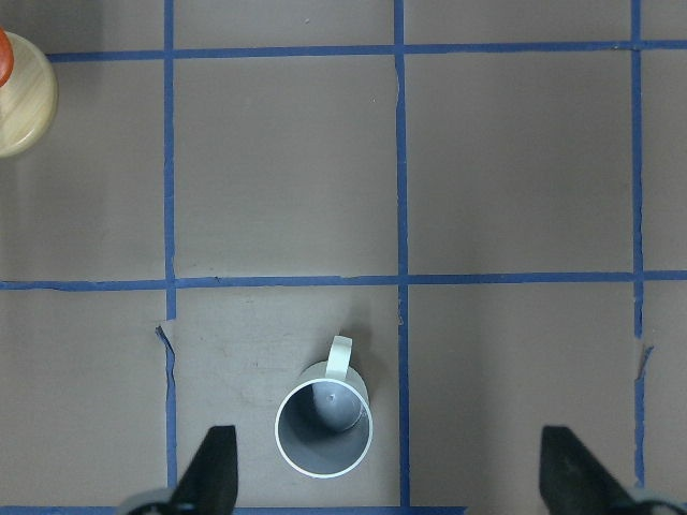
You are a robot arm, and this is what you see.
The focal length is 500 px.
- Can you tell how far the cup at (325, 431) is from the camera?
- About 51.0 centimeters.
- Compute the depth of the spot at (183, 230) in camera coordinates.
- About 52.0 centimeters.
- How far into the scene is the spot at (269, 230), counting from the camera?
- About 51.8 centimeters.
